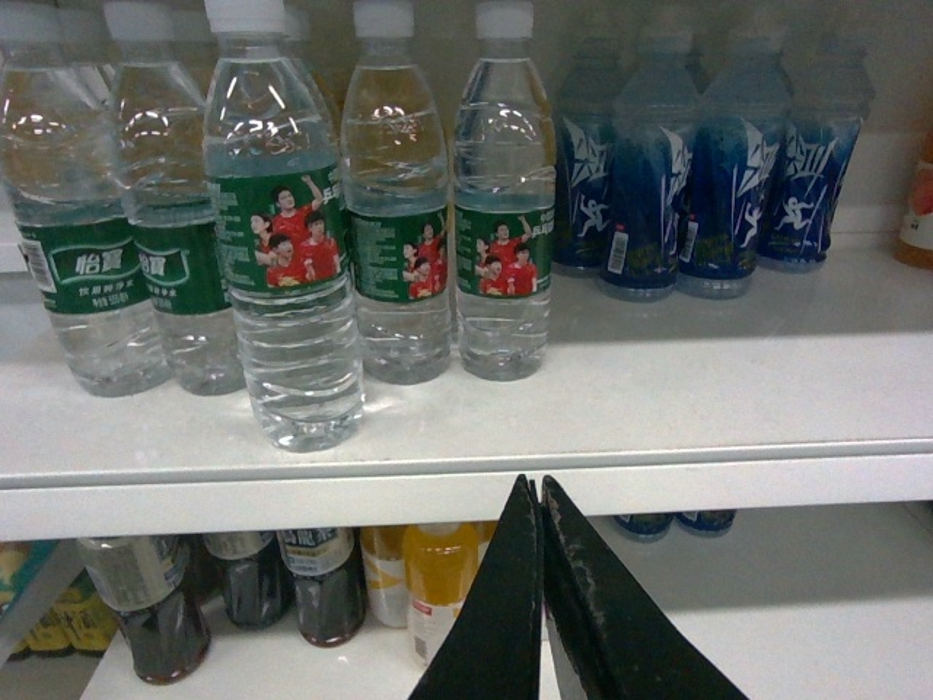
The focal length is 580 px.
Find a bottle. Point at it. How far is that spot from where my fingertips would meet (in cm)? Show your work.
Where the fingertips would meet: at (530, 495), depth ≈ 10.1 cm
Bottle: at (273, 174), depth ≈ 25.3 cm
Forward = object depth − fingertip depth = 25.3 − 10.1 = 15.2 cm
Right of the fingertips ≈ -9.9 cm
Down from the fingertips ≈ -10.7 cm
Total distance = √(forward² + right² + down²) = √(15.2² + (-9.9)² + (-10.7)²) = 21.1 cm
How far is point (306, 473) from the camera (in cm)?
32.2
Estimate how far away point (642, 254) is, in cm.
49.5
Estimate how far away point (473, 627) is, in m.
0.066
